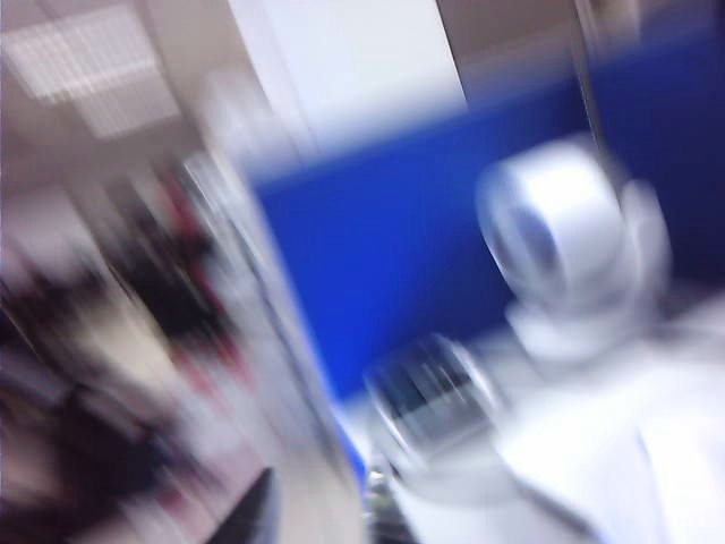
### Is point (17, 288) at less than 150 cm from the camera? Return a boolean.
false

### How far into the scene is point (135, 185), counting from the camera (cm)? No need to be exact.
272 cm

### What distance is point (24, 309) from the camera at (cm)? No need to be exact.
268 cm

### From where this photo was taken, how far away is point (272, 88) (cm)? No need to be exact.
162 cm

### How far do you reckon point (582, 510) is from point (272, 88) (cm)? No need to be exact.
149 cm

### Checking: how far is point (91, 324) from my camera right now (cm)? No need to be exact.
272 cm

